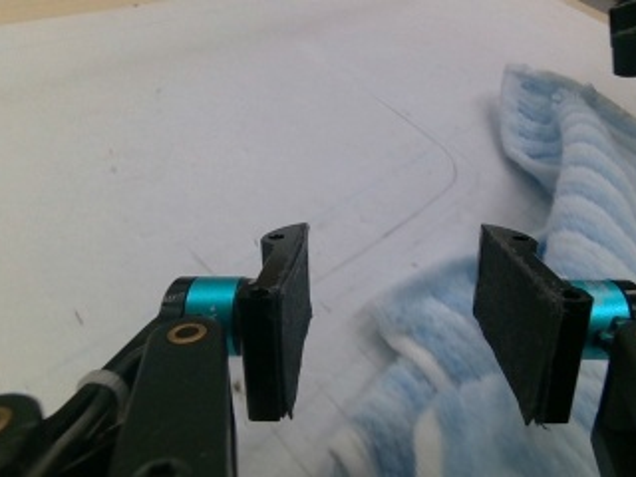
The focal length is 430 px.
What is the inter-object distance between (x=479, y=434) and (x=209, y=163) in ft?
0.51

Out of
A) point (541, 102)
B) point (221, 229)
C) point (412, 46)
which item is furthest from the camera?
point (412, 46)

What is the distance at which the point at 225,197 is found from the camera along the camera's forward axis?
0.19 m

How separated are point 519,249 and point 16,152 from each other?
20.1cm

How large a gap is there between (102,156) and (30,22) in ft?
0.41

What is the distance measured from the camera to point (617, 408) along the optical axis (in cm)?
6.4

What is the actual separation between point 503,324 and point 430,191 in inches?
5.15

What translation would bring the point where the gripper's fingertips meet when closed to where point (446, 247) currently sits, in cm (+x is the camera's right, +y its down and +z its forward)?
(3.9, -0.4, 7.6)

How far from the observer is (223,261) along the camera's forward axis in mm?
169

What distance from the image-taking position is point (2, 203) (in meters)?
0.17

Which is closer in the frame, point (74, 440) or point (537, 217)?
point (74, 440)

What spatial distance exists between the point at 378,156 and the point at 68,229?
14.2 cm

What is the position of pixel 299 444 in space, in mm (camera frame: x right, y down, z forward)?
(-5, 62, 130)

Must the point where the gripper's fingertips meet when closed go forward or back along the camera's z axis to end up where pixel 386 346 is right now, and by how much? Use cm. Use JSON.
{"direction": "forward", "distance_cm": 4.2}

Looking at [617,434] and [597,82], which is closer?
[617,434]

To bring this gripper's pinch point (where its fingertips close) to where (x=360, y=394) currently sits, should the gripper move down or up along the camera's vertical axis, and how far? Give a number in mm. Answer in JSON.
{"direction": "down", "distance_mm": 44}

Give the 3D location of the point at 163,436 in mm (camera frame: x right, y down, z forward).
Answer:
(-18, 23, 51)

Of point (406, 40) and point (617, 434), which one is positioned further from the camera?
point (406, 40)

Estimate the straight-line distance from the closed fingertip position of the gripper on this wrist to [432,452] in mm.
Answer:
55

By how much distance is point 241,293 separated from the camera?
2.99 inches

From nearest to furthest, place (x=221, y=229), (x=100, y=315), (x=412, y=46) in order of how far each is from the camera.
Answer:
(x=100, y=315) → (x=221, y=229) → (x=412, y=46)

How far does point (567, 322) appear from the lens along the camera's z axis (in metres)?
0.07

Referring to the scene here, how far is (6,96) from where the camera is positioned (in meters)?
0.21

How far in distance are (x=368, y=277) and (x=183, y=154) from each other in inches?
4.07

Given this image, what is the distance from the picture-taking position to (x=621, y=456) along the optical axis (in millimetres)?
62

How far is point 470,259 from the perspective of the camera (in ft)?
0.60

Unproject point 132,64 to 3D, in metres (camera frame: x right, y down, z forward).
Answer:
(-0.101, -0.095, 0.243)
